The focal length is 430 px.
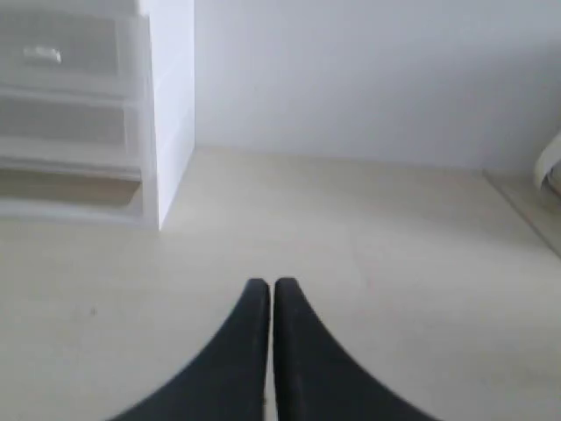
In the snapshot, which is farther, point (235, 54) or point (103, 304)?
point (235, 54)

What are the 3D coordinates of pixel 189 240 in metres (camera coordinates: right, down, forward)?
(-0.094, 0.051, 0.456)

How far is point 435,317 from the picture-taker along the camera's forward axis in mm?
388

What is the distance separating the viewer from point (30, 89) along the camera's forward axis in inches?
15.76

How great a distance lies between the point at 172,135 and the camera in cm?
50.4

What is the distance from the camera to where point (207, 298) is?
1.252 feet

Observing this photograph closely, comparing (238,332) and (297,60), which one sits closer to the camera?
(238,332)

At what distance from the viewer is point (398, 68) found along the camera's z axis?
2.034ft

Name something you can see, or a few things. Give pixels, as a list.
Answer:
- white cable [547,166]

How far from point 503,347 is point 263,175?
35.7 centimetres

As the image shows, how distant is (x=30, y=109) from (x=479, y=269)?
0.476 m

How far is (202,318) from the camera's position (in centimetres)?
36.0

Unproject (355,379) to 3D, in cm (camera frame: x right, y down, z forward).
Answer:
(1.2, 3.0, 7.1)

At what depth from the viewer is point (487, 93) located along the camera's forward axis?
63.7 centimetres

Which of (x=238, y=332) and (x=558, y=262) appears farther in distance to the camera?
(x=558, y=262)

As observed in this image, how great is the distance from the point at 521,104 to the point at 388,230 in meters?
0.317

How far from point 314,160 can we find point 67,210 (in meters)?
0.354

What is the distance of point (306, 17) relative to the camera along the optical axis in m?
0.588
